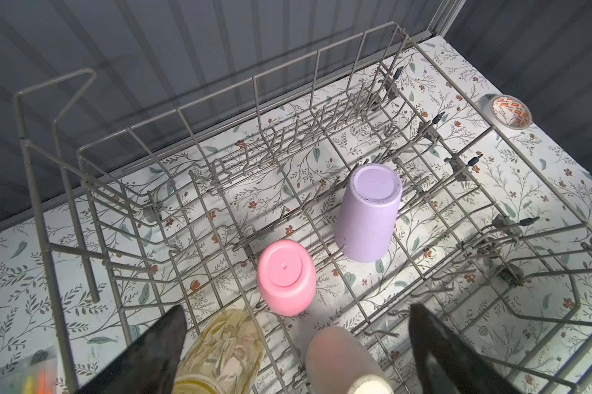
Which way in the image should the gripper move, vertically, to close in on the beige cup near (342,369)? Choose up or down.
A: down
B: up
A
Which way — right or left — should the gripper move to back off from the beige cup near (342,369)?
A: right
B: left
B
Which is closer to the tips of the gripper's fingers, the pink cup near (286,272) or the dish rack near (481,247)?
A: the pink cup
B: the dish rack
A
